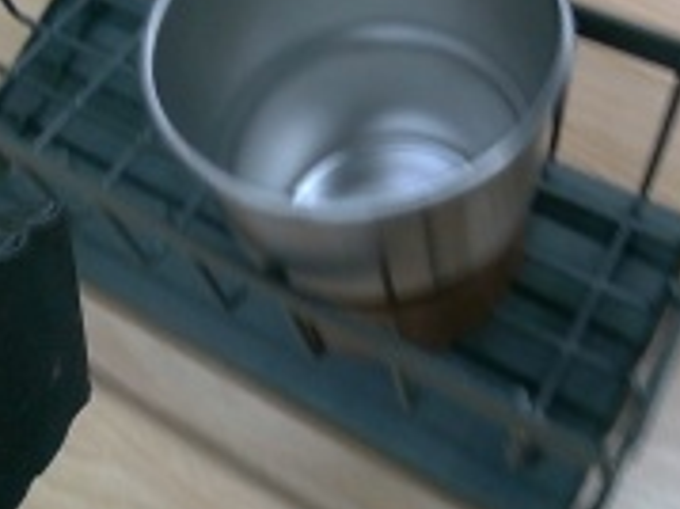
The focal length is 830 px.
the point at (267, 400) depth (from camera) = 10 inches
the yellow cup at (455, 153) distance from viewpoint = Not in frame
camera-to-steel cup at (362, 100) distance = 8 inches
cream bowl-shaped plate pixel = Not in frame
